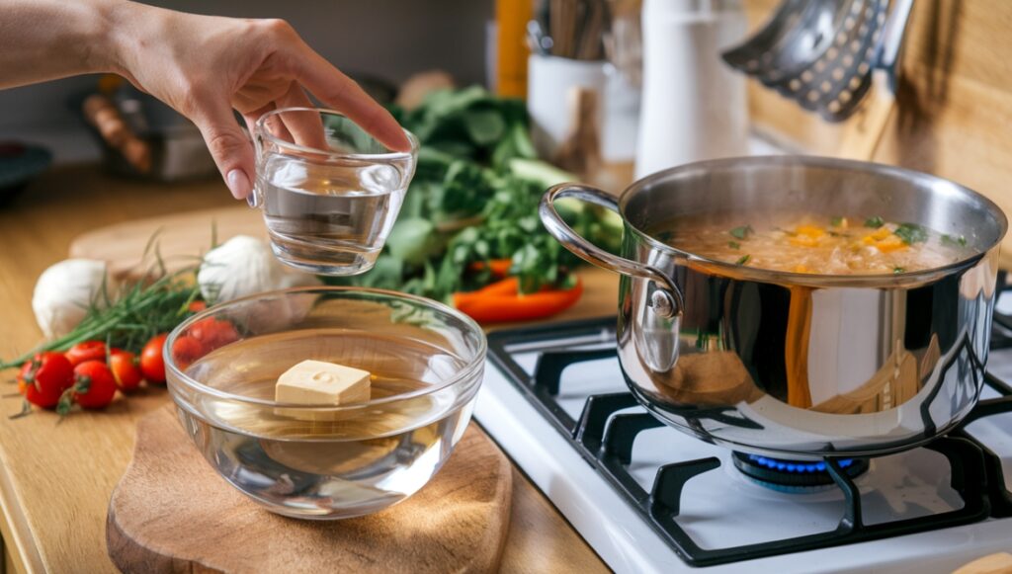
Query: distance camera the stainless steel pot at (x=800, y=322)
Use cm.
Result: 91.1
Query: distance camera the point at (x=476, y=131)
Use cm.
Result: 164.7
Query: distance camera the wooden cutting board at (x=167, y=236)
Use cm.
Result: 144.2
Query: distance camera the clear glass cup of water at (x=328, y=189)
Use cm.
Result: 98.0
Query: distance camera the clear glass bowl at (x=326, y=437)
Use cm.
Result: 94.2
